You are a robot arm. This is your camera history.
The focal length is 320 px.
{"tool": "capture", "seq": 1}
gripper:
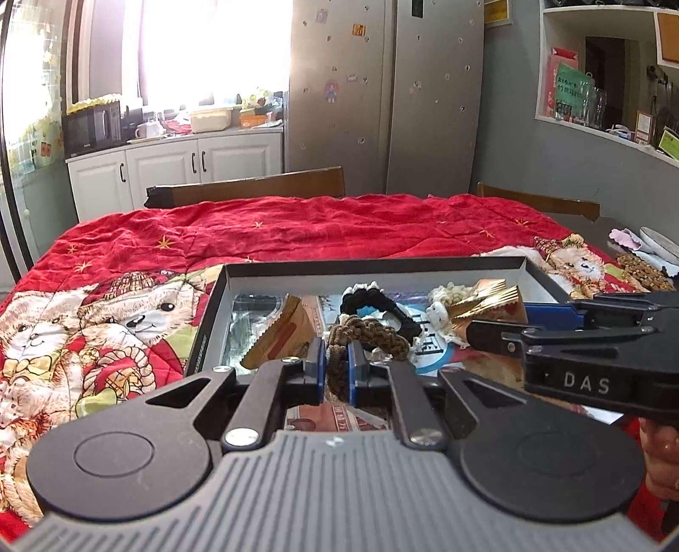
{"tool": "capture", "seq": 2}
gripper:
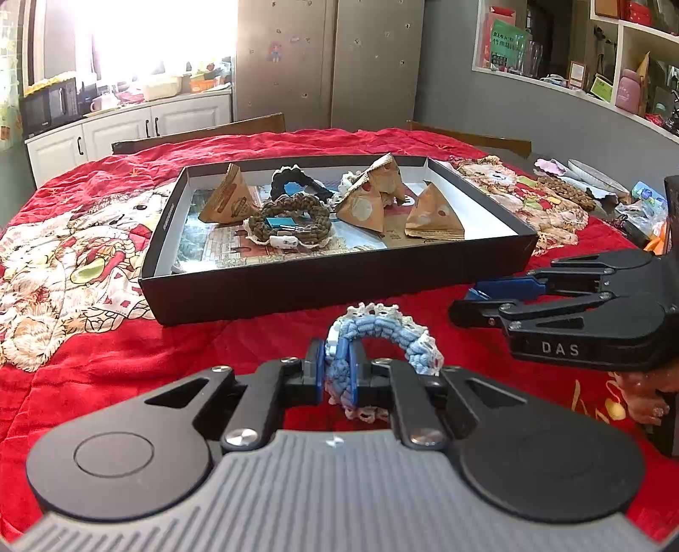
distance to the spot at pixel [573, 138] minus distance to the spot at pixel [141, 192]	41.2cm
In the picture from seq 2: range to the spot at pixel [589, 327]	11.1cm
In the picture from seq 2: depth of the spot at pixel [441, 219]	28.3cm
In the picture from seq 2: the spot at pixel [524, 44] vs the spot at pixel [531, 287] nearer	The spot at pixel [531, 287]
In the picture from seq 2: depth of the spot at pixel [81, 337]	16.8cm
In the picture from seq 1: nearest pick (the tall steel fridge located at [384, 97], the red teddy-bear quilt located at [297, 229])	The red teddy-bear quilt
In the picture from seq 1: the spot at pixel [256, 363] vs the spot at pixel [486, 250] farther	The spot at pixel [486, 250]
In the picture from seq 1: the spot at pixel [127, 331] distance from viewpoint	23.8cm
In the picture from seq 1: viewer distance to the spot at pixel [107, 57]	132.4cm
